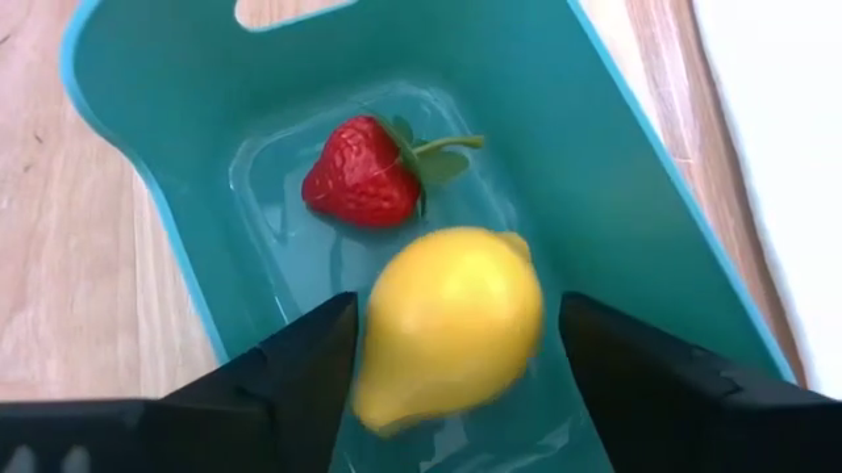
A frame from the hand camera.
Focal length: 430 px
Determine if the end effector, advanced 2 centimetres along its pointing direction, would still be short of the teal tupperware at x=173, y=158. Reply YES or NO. NO
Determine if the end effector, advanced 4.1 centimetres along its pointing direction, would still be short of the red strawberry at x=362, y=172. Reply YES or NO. NO
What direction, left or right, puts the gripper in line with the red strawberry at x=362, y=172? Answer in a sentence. With respect to the fingers, the red strawberry at x=362, y=172 is located on the left.
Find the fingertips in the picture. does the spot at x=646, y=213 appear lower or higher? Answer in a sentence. The spot at x=646, y=213 is higher in the picture.
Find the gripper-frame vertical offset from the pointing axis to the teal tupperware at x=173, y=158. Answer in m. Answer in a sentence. The gripper's vertical error to the teal tupperware at x=173, y=158, expressed in its own frame, is 0.039 metres up.
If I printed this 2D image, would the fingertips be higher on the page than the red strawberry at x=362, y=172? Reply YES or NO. NO.
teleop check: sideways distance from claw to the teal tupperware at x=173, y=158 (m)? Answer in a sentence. The left-right offset of the teal tupperware at x=173, y=158 with respect to the end effector is 0.071 metres left.
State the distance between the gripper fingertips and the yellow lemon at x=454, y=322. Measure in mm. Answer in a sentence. The separation between the fingertips and the yellow lemon at x=454, y=322 measures 17 millimetres.
